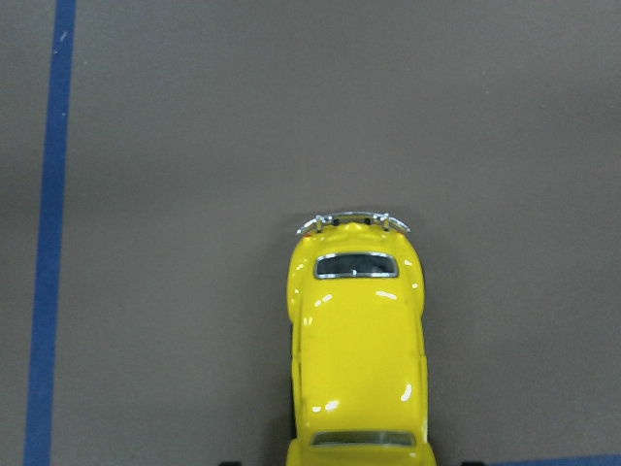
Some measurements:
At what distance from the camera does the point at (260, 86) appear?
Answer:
19.9 cm.
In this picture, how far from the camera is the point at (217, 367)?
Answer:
17.1 cm.
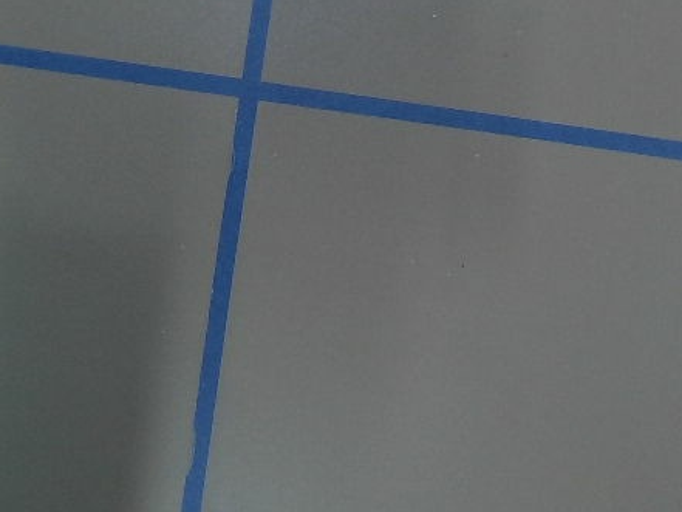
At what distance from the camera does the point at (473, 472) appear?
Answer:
39.0 cm.
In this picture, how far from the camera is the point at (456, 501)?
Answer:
38.9 cm.
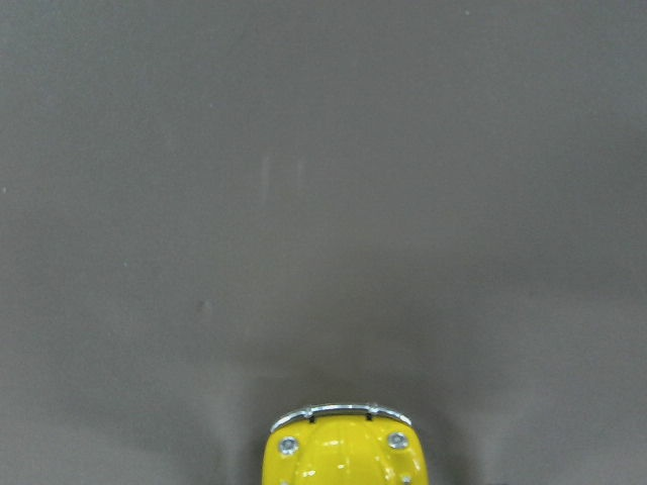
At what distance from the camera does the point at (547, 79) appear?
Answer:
16.8 cm.
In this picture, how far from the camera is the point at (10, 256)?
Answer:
15.8 cm.
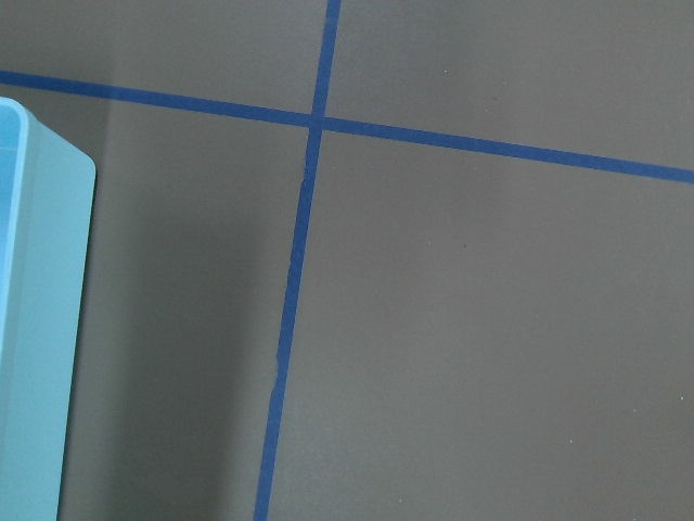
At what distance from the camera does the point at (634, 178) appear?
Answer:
40.1 cm.
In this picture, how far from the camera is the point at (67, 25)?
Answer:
38.0 cm.
